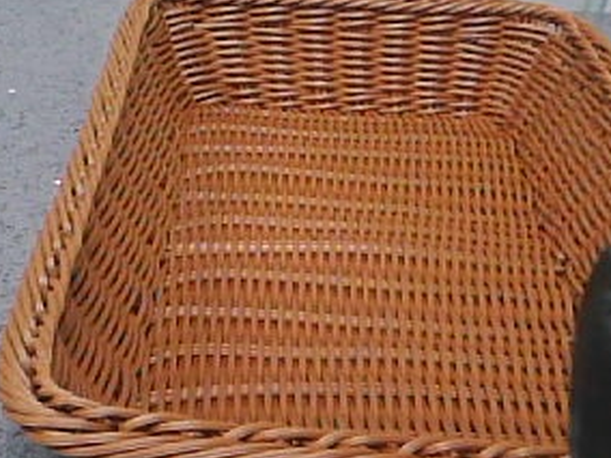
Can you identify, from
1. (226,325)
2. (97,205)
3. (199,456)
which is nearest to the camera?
(199,456)

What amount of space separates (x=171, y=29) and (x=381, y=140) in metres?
0.125

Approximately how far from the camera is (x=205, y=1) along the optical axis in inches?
21.37

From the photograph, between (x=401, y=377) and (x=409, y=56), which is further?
(x=409, y=56)

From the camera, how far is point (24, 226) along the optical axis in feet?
1.535

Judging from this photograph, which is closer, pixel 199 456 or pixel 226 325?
pixel 199 456

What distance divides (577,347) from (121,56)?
0.398 m

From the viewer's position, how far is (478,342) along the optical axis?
1.353 ft

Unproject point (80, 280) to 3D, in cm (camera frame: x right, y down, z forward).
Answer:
(-7.3, 1.7, 34.4)

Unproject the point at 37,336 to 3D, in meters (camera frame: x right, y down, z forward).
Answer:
(-0.077, 0.031, 0.306)

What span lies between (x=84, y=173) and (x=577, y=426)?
11.88 inches

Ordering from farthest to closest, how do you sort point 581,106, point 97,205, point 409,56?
point 409,56, point 581,106, point 97,205

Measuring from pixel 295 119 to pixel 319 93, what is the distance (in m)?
0.020

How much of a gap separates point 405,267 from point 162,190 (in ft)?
0.367

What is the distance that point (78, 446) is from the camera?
27.4cm

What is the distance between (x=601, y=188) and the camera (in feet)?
1.494

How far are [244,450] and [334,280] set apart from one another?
0.166m

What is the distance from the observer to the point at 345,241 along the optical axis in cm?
46.3

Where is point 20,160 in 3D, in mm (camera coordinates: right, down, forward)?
(-140, -34, 515)

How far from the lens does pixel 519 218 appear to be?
19.29 inches

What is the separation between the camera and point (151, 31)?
20.42 inches

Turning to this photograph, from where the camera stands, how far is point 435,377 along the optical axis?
0.394 meters

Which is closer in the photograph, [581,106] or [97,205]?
[97,205]
